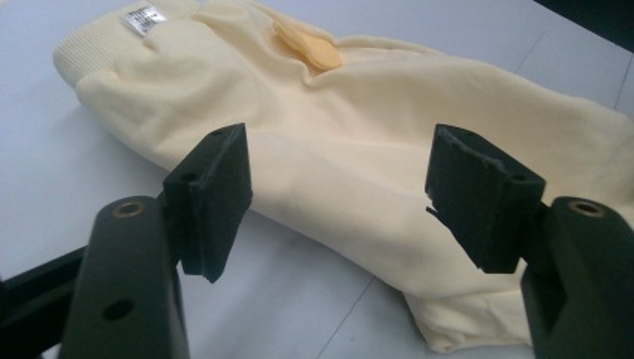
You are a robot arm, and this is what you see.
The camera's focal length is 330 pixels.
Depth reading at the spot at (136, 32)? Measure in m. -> About 0.163 m.
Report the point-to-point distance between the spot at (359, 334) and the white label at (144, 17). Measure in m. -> About 0.196 m.
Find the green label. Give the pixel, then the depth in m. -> I can't tell, because I don't see any green label.
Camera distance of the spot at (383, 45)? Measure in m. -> Roughly 0.234 m from the viewpoint.
